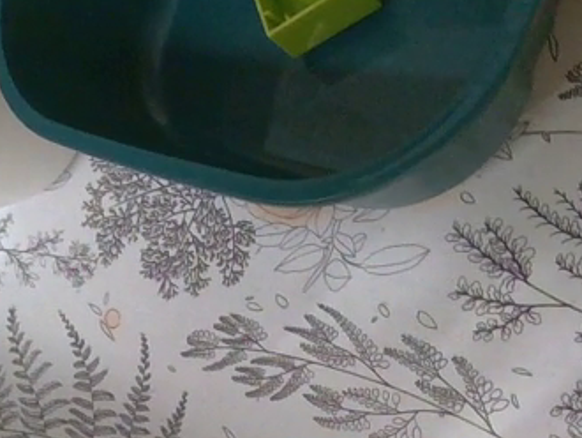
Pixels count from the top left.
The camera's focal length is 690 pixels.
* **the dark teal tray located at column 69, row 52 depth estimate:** 23.1cm
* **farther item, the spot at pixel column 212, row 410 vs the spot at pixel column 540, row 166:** the spot at pixel column 212, row 410
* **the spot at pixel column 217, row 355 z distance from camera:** 23.1cm
